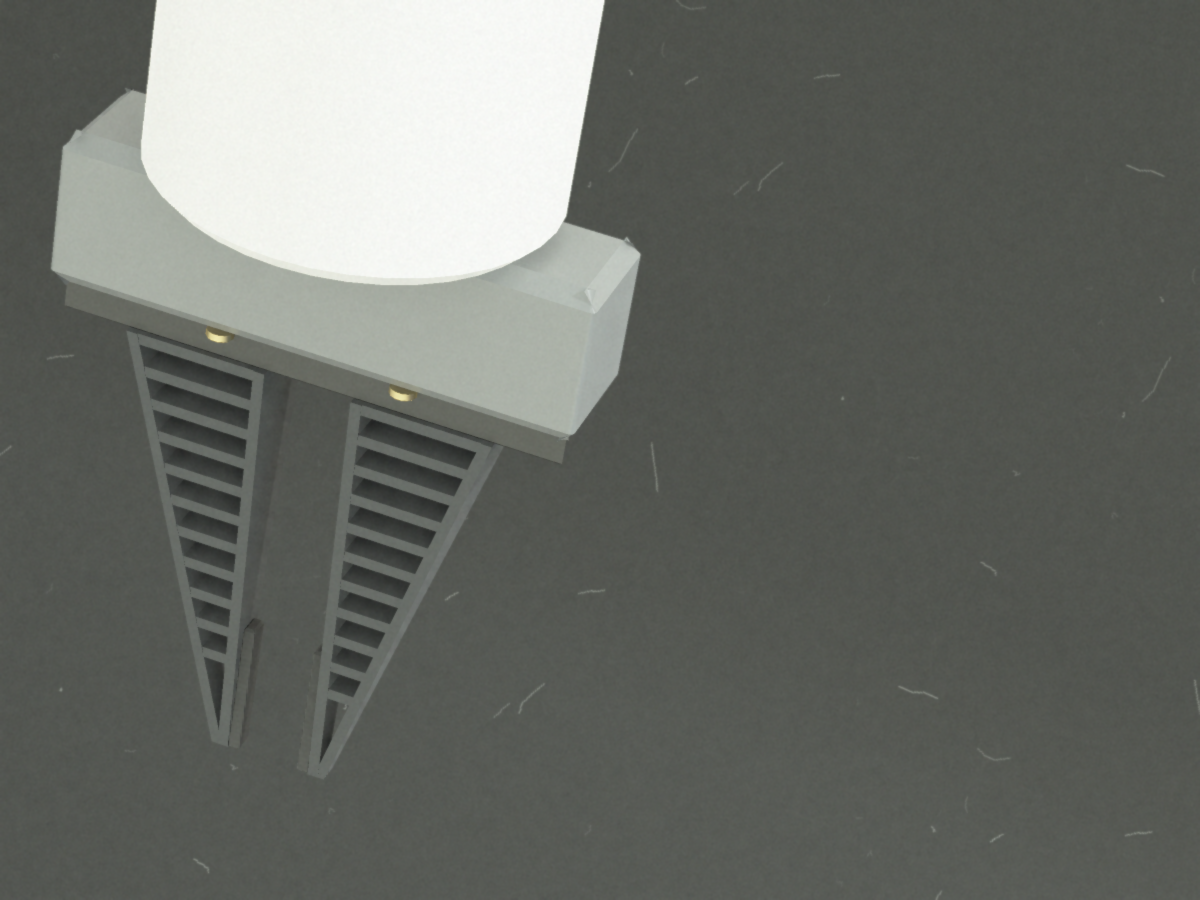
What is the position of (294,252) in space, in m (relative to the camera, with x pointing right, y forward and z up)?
(-0.049, 0.598, 0.032)

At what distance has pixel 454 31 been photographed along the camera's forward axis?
57.8 centimetres

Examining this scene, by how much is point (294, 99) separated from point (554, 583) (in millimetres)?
1112

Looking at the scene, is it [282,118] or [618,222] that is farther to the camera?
[618,222]

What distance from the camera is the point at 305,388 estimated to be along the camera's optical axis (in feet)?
5.61

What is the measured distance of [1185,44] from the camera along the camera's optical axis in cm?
174.3

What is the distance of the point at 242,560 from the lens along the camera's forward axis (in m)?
0.67

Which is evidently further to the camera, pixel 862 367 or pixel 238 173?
pixel 862 367

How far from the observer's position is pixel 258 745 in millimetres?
1675

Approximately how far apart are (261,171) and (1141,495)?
1146 millimetres

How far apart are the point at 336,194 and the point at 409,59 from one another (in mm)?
26

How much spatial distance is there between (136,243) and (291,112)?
0.06 metres

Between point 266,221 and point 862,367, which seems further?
point 862,367

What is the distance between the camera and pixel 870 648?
1683mm

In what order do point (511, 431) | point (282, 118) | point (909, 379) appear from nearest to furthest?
point (282, 118), point (511, 431), point (909, 379)

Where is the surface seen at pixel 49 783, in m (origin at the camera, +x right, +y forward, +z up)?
(-0.246, 1.672, -0.149)

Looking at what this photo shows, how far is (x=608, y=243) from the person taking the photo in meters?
0.63

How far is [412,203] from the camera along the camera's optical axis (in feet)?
1.95

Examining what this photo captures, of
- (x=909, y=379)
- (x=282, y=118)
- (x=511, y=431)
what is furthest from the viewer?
(x=909, y=379)

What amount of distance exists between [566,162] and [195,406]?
0.283ft

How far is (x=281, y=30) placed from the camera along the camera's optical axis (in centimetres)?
58.0

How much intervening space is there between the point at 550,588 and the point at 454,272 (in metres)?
1.09

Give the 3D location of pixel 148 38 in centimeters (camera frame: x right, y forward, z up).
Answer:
(-21.1, 174.6, 19.2)
